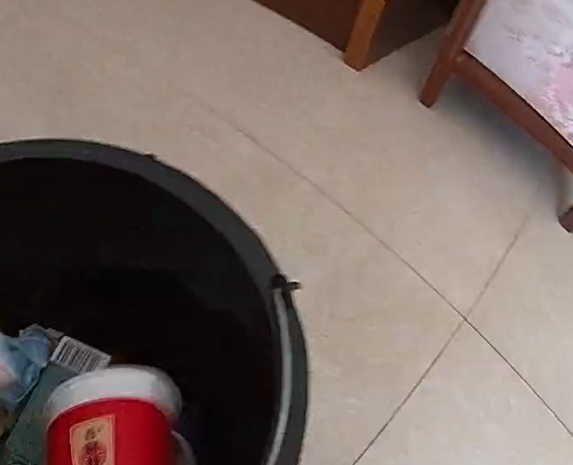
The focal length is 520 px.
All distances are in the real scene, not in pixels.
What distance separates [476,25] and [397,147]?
223 mm

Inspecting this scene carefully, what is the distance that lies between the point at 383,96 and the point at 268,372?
2.014 feet

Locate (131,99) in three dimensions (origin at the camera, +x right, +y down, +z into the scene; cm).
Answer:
(-18.8, -17.5, 62.2)

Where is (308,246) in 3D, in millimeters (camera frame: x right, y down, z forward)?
(23, 15, 547)

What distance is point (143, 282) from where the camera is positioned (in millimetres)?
307

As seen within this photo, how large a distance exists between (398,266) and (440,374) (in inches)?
4.99

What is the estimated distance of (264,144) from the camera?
0.622 metres

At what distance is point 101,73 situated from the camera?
2.107 ft

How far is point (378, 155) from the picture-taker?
661 millimetres

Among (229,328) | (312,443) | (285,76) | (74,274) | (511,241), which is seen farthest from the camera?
(285,76)

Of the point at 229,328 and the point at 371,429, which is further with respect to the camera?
the point at 371,429

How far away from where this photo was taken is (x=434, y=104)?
2.515 ft

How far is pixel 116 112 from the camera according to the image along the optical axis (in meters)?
0.601

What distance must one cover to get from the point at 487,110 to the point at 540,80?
0.565 feet

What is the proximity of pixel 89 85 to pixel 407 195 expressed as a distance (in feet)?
1.395

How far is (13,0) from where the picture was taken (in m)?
0.730

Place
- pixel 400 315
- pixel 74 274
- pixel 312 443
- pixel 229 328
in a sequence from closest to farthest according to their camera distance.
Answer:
1. pixel 229 328
2. pixel 74 274
3. pixel 312 443
4. pixel 400 315

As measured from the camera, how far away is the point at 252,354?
23.8cm

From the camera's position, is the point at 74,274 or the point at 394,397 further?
the point at 394,397

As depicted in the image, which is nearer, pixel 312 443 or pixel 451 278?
pixel 312 443

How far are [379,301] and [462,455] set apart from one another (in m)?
0.179

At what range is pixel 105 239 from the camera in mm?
285

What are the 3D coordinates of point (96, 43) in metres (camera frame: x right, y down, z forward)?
(-0.258, -0.286, 0.681)
